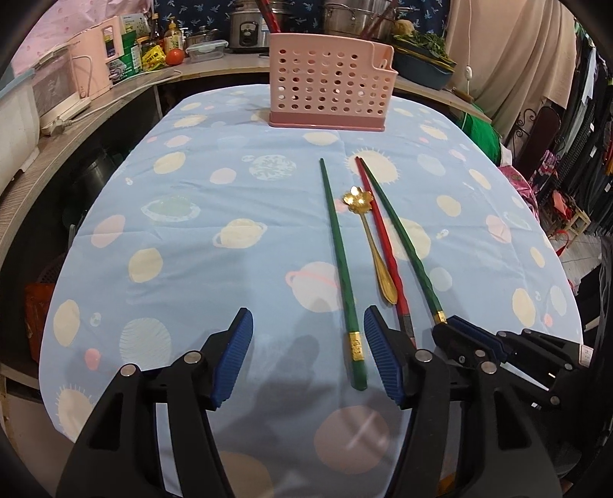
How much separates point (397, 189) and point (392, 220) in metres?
0.052

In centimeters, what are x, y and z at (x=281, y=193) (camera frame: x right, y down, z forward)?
(-2.6, -5.4, 22.7)

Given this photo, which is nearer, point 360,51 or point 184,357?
point 184,357

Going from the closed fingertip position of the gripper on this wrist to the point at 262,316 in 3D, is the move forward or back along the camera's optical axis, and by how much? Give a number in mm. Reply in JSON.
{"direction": "forward", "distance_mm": 24}

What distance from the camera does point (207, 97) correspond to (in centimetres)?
41.8

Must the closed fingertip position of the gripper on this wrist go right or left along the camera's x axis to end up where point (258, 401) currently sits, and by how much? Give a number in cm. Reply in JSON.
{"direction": "left", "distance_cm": 3.0}

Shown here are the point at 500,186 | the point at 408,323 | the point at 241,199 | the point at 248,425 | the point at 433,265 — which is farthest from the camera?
the point at 500,186

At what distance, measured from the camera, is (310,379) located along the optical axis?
132mm

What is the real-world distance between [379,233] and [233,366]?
0.165 metres

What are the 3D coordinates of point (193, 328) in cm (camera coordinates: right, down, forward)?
(-7.9, 5.5, 14.3)

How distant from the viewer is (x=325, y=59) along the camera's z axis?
0.773 ft

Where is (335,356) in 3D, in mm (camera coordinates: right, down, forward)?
(18, 70, 142)

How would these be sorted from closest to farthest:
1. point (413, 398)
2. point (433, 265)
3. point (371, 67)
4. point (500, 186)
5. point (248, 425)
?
point (413, 398)
point (248, 425)
point (433, 265)
point (371, 67)
point (500, 186)

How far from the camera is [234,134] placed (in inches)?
11.71

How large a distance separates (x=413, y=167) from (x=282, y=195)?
0.182 m

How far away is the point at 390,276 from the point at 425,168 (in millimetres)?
191

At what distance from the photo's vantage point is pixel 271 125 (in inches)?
12.50

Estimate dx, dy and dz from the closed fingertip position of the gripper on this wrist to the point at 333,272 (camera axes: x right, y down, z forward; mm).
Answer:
(20, -16, 49)

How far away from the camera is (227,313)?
0.502 ft

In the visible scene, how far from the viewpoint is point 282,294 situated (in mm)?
166

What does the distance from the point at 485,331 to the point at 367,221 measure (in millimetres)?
141

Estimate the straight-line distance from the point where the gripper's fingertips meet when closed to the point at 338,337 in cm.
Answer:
3.8

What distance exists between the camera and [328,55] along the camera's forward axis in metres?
0.230

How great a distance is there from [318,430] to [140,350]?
5.25 inches

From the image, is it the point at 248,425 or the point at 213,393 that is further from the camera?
the point at 248,425

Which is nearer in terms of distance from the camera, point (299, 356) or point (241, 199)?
point (299, 356)

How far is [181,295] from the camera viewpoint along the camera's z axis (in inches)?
6.15
